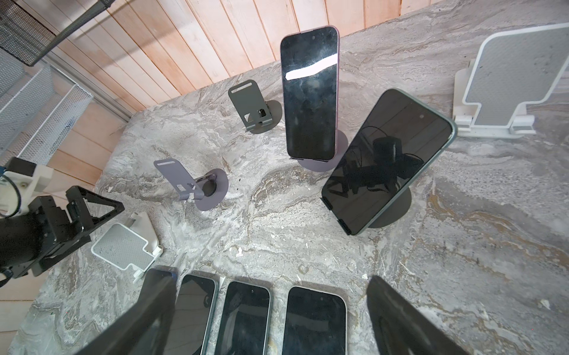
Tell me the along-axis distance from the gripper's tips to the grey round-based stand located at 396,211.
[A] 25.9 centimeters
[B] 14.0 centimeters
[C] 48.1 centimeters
B
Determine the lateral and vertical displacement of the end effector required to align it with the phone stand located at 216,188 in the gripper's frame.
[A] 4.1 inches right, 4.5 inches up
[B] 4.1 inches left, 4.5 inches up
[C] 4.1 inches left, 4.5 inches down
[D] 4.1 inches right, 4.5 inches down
C
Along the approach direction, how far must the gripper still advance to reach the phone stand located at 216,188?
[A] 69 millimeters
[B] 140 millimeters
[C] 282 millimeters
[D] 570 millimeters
C
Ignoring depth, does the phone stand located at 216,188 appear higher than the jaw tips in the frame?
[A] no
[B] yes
B
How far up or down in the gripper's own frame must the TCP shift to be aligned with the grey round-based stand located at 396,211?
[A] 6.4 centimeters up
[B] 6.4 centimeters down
B
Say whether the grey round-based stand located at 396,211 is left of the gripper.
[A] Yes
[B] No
B
